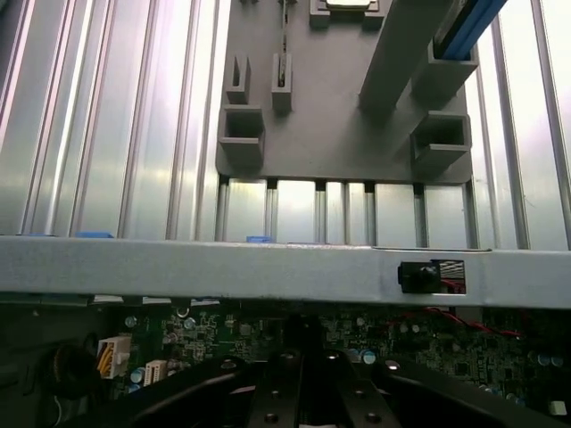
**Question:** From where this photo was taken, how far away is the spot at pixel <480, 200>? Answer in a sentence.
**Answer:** From the viewpoint of this photo, the spot at pixel <480, 200> is 28.3 cm away.

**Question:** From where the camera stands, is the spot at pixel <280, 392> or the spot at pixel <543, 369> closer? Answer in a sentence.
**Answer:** Between the spot at pixel <280, 392> and the spot at pixel <543, 369>, the one more in the foreground is the spot at pixel <280, 392>.

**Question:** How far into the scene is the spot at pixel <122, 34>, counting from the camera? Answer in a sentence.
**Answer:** The spot at pixel <122, 34> is at a depth of 32.3 cm.

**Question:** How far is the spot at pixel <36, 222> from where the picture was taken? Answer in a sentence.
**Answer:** Relative to the camera, the spot at pixel <36, 222> sits at a depth of 28.1 cm.

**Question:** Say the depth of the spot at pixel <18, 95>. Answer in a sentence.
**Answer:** The depth of the spot at pixel <18, 95> is 31.0 cm.

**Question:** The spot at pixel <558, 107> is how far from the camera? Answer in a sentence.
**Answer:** Relative to the camera, the spot at pixel <558, 107> sits at a depth of 30.0 cm.

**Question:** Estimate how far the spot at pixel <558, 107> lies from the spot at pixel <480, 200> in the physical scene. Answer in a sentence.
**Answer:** Going straight from the spot at pixel <480, 200> to the spot at pixel <558, 107> covers 11.4 cm.

